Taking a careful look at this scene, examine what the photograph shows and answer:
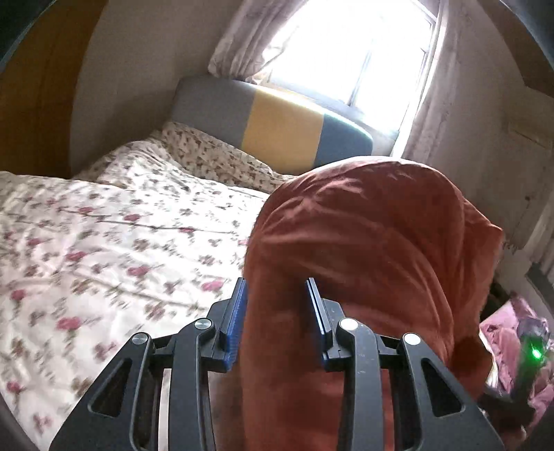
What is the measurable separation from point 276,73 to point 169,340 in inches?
57.63

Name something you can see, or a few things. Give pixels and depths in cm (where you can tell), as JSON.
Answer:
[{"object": "bright window", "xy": [353, 52]}, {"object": "orange puffer jacket", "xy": [364, 243], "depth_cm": 11.8}, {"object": "floral bedspread", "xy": [103, 243], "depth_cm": 23.4}]

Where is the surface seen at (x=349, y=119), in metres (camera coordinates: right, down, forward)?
(0.513, -0.794, 1.293)

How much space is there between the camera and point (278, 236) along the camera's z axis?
12.8cm

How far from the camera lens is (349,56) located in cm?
104.1

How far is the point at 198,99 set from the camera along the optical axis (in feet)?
2.66

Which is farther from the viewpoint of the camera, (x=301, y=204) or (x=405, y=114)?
(x=405, y=114)

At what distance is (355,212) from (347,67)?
1557mm

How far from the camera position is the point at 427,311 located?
0.305 feet

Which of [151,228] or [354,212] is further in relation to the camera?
[151,228]

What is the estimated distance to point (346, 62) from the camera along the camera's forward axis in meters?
1.07

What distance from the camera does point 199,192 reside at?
1.915ft

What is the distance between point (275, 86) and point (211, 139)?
0.63 meters

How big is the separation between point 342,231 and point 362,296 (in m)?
0.04

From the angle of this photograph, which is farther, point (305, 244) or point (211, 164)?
point (211, 164)

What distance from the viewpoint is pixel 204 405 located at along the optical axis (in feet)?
0.14

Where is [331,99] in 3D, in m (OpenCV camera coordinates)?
(0.376, -0.901, 1.223)

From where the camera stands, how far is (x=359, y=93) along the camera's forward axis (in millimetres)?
1215
